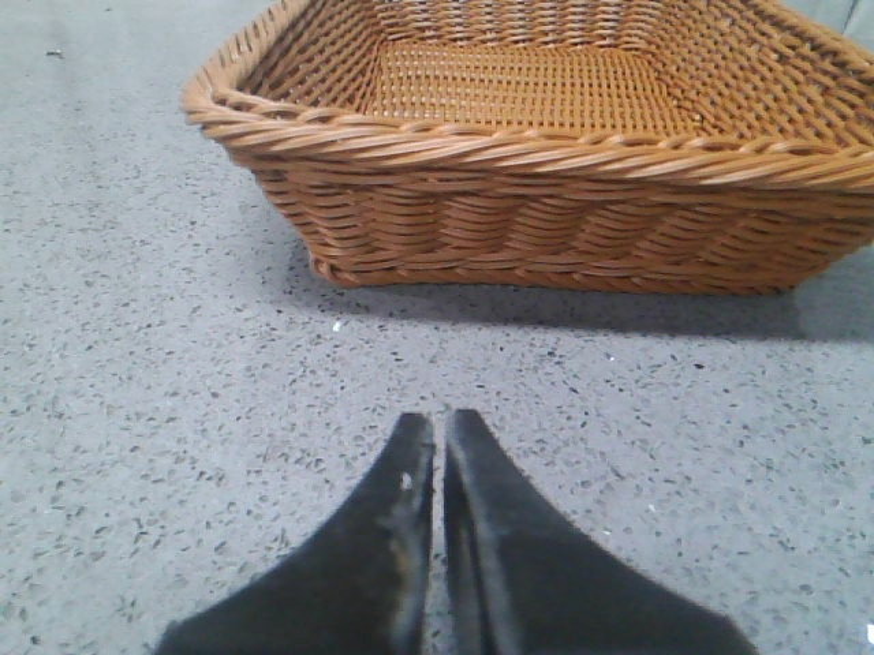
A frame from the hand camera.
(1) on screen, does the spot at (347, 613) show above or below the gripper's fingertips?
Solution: below
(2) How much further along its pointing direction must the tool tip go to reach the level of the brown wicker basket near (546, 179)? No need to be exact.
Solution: approximately 9 cm
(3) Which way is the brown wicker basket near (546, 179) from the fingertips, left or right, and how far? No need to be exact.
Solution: right 3 cm
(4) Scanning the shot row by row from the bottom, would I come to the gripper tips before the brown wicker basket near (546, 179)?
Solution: yes
